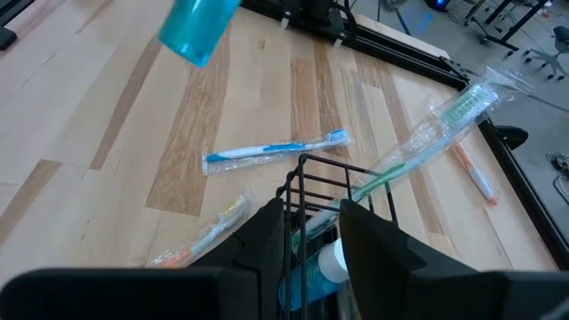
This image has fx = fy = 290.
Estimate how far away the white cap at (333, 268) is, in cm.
16.0
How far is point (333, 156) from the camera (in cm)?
36.4
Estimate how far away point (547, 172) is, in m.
2.634
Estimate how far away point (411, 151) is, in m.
0.195
